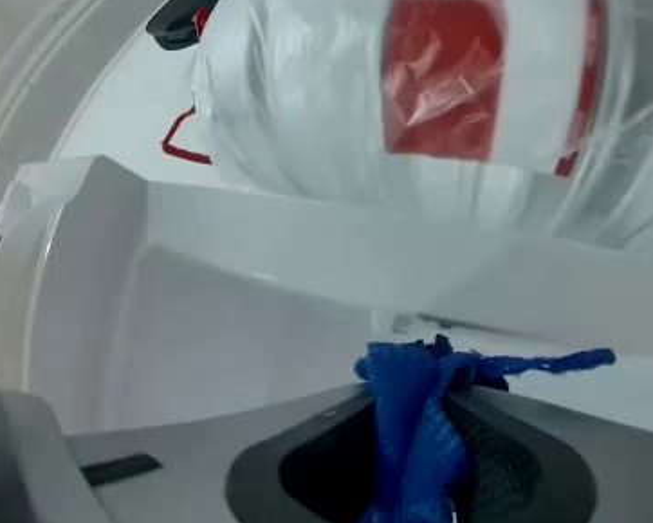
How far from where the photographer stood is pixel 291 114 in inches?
6.09

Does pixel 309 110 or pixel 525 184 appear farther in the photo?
pixel 309 110

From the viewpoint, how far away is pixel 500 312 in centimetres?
7.9

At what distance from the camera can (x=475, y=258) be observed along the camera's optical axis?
3.38 inches

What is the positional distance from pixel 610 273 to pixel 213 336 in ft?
1.118

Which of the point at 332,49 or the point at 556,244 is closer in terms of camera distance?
the point at 556,244

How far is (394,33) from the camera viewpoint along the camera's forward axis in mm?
104

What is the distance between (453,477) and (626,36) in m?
0.189

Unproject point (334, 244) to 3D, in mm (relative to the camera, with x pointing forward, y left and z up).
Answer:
(109, -3, 7)

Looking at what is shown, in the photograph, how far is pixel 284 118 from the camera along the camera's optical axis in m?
0.158

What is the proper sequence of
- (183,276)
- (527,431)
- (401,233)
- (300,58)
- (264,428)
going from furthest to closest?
(183,276) > (300,58) > (401,233) > (264,428) > (527,431)

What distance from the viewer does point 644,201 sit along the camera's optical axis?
74mm

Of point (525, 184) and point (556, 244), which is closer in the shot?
point (556, 244)

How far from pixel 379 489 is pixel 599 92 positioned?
18.5 cm

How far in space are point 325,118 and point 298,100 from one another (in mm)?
20

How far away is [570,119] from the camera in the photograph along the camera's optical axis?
78mm

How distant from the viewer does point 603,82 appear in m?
0.061

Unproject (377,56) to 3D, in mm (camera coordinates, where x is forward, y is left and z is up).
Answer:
(114, -19, 100)

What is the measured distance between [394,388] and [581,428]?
0.200 feet

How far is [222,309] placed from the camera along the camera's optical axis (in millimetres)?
315

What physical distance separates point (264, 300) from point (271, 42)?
0.786 feet

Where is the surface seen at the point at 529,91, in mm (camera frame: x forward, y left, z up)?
(83, -82, 76)

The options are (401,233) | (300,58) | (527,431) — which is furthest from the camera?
(300,58)
